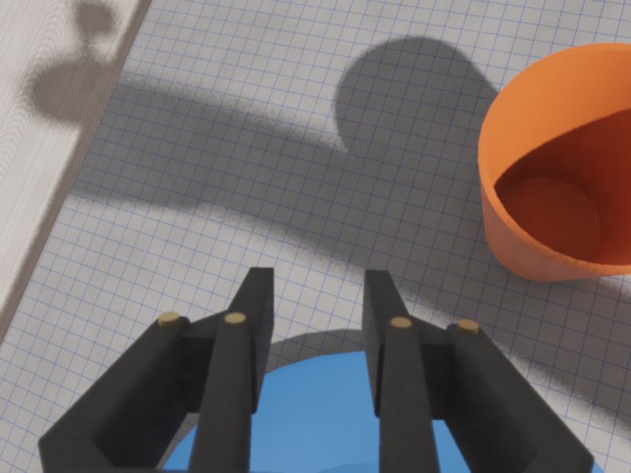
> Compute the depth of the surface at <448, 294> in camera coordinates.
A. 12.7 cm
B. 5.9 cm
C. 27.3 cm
C.
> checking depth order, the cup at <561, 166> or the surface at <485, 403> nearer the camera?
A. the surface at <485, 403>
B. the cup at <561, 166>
A.
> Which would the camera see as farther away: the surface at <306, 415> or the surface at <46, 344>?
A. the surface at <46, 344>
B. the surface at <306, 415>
A.
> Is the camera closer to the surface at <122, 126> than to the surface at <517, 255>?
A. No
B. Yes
A.
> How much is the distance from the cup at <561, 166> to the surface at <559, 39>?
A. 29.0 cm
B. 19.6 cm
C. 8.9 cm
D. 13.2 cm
C.
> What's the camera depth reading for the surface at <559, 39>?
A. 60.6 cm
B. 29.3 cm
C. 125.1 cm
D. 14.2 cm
B.
